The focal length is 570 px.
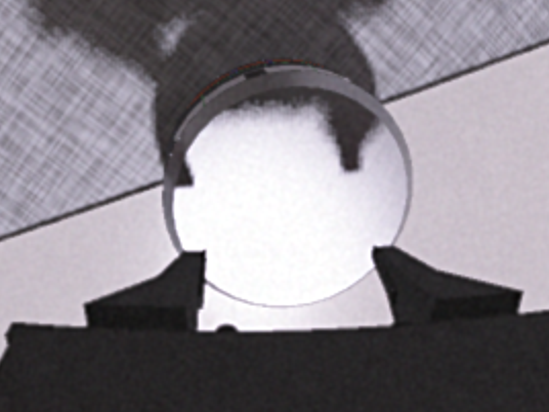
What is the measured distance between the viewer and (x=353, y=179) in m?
0.184

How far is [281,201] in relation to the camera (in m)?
0.183

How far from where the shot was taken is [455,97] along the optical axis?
216 millimetres

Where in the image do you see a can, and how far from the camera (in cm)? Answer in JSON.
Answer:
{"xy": [285, 181], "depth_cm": 18.1}

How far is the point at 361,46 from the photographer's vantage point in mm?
205

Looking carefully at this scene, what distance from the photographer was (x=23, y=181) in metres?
0.206

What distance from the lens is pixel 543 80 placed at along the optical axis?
0.219 metres

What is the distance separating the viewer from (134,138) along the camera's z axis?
0.676 feet

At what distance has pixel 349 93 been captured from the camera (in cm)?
17.4
